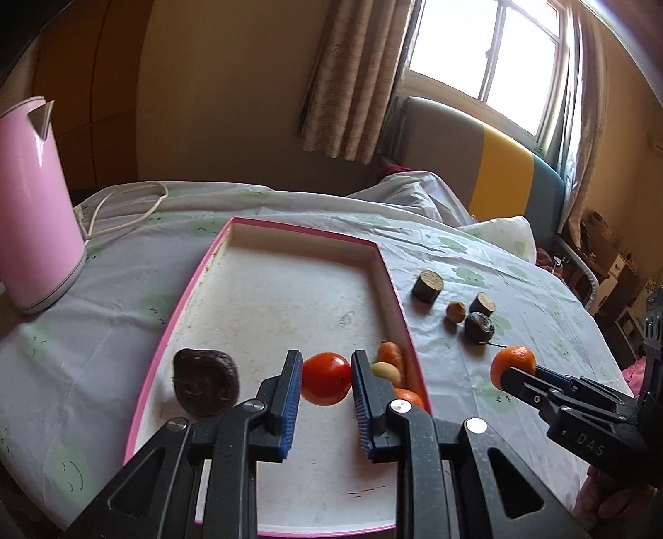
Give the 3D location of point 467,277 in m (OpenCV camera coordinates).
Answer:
(0.229, -0.020, 0.367)

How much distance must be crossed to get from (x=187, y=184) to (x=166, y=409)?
1.376 ft

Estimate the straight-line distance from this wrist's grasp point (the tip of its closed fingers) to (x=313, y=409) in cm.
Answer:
6.4

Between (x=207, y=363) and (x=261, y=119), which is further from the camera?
(x=261, y=119)

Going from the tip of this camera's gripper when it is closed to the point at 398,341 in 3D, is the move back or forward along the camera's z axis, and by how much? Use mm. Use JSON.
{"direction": "forward", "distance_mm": 87}

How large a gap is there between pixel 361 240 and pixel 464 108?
4.010ft

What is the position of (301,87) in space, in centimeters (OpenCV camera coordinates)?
(-11.1, -94.0, 90.6)

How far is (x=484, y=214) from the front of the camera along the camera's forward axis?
1021mm

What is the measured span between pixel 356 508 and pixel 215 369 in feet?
0.42

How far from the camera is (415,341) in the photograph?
0.808 feet

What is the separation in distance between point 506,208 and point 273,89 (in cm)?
128.0

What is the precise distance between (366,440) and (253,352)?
142mm

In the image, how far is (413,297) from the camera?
0.30 meters

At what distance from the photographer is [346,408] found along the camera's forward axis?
0.572ft

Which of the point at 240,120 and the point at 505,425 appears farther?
the point at 240,120

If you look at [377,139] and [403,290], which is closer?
[403,290]

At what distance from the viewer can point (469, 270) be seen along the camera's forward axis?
1.269ft

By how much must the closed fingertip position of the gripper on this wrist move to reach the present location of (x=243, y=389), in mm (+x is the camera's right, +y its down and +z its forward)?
(-59, 37, 37)

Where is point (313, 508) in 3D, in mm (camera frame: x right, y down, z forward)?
(-7, 134, 114)

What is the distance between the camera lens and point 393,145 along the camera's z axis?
990 millimetres

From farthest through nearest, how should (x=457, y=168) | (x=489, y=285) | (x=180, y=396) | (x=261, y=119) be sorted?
(x=261, y=119), (x=457, y=168), (x=489, y=285), (x=180, y=396)

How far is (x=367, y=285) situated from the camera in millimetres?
291

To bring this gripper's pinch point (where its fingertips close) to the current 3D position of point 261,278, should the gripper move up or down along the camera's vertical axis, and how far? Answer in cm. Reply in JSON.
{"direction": "up", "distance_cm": 4.6}

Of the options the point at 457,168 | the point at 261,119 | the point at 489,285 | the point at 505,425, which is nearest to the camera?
the point at 505,425

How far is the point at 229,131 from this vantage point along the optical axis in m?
1.05

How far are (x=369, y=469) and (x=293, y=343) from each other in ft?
0.39

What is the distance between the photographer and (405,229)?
16.91 inches
